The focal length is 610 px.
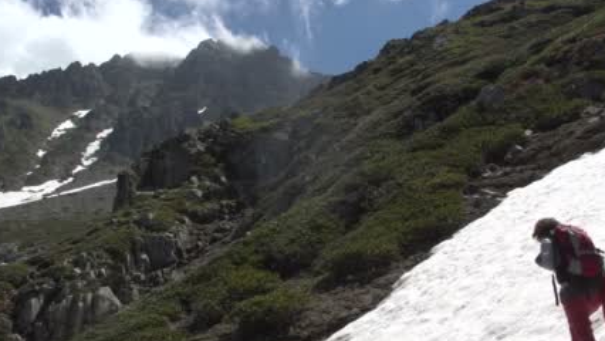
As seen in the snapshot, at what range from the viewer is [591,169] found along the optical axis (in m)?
18.8

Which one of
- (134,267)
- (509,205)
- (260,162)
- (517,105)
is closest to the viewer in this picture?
(509,205)

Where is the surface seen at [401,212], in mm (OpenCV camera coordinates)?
(3673, 1557, 22382)

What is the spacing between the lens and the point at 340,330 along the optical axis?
15958 millimetres

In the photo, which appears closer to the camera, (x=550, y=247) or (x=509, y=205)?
(x=550, y=247)

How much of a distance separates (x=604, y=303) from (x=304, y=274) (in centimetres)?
1440

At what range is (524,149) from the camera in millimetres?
25374

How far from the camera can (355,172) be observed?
29936 millimetres

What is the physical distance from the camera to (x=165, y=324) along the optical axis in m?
21.8

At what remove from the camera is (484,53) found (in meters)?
58.5

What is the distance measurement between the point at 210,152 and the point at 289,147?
10.4 meters

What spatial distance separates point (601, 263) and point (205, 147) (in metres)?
64.5

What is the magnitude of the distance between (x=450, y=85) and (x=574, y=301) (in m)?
33.3

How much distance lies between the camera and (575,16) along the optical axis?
67746 mm

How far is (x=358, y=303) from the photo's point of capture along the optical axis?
17338mm

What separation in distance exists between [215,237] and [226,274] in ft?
87.3

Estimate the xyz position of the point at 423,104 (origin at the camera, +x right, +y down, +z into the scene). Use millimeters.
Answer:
(7911, -4301, 39082)

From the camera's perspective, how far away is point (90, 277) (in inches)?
1721

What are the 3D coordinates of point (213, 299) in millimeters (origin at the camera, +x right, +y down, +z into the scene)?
(-3057, 4456, 21352)

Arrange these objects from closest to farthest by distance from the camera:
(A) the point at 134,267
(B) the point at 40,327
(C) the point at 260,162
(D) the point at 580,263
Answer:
(D) the point at 580,263
(B) the point at 40,327
(A) the point at 134,267
(C) the point at 260,162

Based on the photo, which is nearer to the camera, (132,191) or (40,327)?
(40,327)

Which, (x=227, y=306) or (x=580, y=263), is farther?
(x=227, y=306)

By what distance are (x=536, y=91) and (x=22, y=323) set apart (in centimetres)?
3493
